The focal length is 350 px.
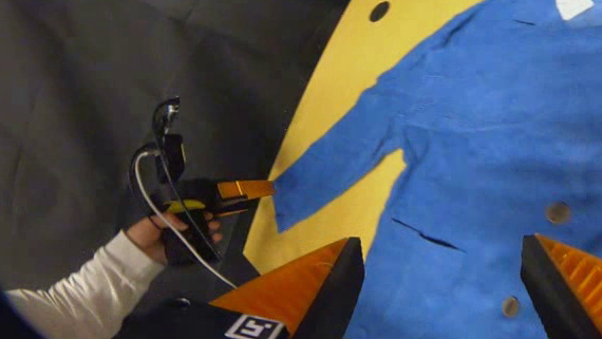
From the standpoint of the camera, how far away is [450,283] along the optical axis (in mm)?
305

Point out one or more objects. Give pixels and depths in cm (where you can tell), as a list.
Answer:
- blue jacket (586, 117): 21.8 cm
- white sleeve (79, 302)

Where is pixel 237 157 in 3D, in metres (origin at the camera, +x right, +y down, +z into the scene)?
(-0.226, -0.038, 1.179)

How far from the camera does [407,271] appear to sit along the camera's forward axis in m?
0.358

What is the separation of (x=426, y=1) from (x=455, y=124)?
280 millimetres

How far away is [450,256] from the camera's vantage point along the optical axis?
1.037ft

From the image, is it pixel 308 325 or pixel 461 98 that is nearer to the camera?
pixel 308 325

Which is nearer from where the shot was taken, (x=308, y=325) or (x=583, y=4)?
(x=308, y=325)

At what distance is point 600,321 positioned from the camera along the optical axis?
6.1 cm

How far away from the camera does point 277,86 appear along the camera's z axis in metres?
0.978

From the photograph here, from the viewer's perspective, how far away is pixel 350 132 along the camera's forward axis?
20.52 inches

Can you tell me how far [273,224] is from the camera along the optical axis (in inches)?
25.81

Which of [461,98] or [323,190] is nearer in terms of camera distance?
[461,98]

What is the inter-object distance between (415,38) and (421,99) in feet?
0.447

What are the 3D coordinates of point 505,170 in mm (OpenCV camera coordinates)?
(195, 8, 285)

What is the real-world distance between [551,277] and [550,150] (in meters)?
0.217

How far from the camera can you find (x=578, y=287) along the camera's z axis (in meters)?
0.081

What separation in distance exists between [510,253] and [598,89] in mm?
197
